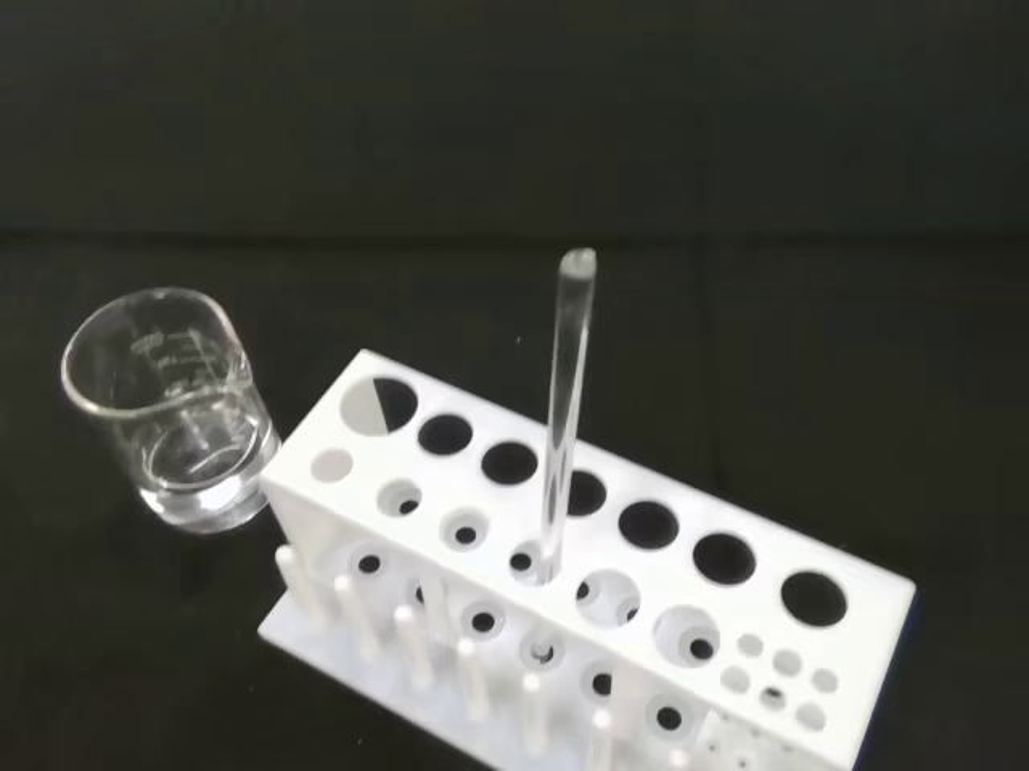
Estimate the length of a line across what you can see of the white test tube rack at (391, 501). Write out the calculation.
True span ≈ 22.5 cm
Edges: (264, 489), (861, 741)
Span in the image = √((861 - 264)² + (741 - 489)²) = 648 px
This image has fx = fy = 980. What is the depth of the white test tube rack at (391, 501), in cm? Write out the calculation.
Distance from the camera = focal length × true span / span in the image = 980 × 22.5 / 648 = 34.0 cm
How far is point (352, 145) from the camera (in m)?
0.62
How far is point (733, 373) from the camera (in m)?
0.50
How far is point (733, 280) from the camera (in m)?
0.54
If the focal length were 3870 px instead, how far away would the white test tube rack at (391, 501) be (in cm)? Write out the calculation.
Distance from the camera = focal length × true span / span in the image = 3870 × 22.5 / 648 = 134.4 cm
